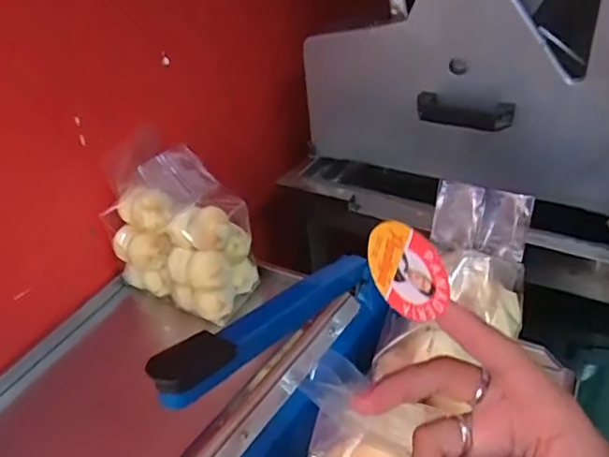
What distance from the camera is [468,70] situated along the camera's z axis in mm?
783

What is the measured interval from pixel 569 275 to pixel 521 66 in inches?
10.93

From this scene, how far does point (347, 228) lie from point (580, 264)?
36.1cm

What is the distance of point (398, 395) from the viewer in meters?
0.265

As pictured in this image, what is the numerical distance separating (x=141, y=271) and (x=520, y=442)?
1.984 feet

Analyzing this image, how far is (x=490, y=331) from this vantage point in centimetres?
24.1

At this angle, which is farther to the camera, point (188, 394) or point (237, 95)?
point (237, 95)

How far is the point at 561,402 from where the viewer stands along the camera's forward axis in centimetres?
24.8

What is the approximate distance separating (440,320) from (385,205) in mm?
715

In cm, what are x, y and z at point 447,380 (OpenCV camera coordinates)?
(6.6, 7.0, 27.2)

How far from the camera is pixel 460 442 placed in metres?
0.276

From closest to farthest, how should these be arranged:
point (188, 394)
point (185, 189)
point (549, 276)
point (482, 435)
point (482, 435) → point (188, 394) → point (185, 189) → point (549, 276)

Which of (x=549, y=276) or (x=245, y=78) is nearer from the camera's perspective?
(x=549, y=276)

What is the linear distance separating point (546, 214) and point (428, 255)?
2.193ft

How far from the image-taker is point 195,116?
52.68 inches

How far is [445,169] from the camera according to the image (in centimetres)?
92.4

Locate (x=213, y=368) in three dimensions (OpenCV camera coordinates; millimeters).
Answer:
(-71, 109, 460)

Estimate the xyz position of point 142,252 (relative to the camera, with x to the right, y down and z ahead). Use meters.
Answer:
(-0.209, 0.031, 0.761)

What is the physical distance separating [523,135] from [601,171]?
11.3 centimetres

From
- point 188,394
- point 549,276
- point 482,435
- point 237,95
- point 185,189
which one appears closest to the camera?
point 482,435

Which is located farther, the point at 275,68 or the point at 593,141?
the point at 275,68

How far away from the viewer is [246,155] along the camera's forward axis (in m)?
1.267

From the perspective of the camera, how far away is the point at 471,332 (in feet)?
0.786
